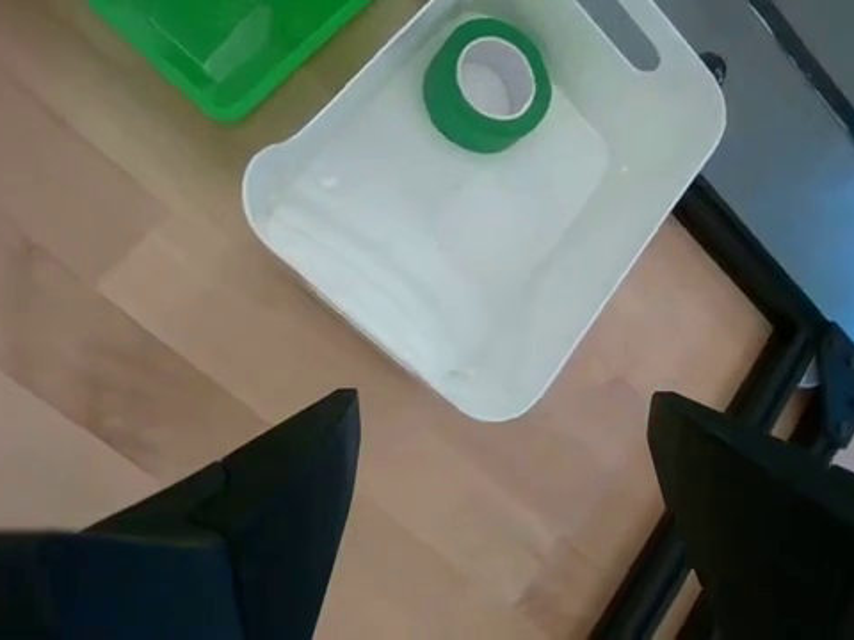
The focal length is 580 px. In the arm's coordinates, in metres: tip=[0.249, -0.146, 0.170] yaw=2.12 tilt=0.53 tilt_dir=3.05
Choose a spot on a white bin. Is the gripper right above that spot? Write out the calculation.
White bin: at (465, 249)
Spot straight below the gripper: (354, 375)
Gap right in the image ≈ 0.056 m
Gap up in the image ≈ 0.065 m
Image right, in the arm's axes = (cos(yaw), sin(yaw)) = (cos(2.12), sin(2.12)) = (-0.522, 0.853)
Image up, in the arm's axes = (-sin(yaw), cos(yaw)) = (-0.853, -0.522)
Move = gap right · image right + gap up · image up = 0.056 · (-0.522, 0.853) + 0.065 · (-0.853, -0.522) = (-0.085, 0.014) m
New position = tip + move = (0.249, -0.146) + (-0.085, 0.014) = (0.164, -0.132) m
Length of the move = √((-0.085)² + 0.014²) = 0.086 m
Lined up (within 0.02 m)? 0.086 ≥ 0.02, so no
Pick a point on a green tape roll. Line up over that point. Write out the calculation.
Green tape roll: at (488, 89)
Spot straight below the gripper: (354, 375)
Gap right in the image ≈ 0.064 m
Gap up in the image ≈ 0.146 m
Image right, in the arm's axes = (cos(yaw), sin(yaw)) = (cos(2.12), sin(2.12)) = (-0.522, 0.853)
Image up, in the arm's axes = (-sin(yaw), cos(yaw)) = (-0.853, -0.522)
Move = gap right · image right + gap up · image up = 0.064 · (-0.522, 0.853) + 0.146 · (-0.853, -0.522) = (-0.158, -0.022) m
New position = tip + move = (0.249, -0.146) + (-0.158, -0.022) = (0.091, -0.168) m
Length of the move = √((-0.158)² + (-0.022)²) = 0.160 m
Lined up already (within 0.02 m)? 0.160 ≥ 0.02, so no
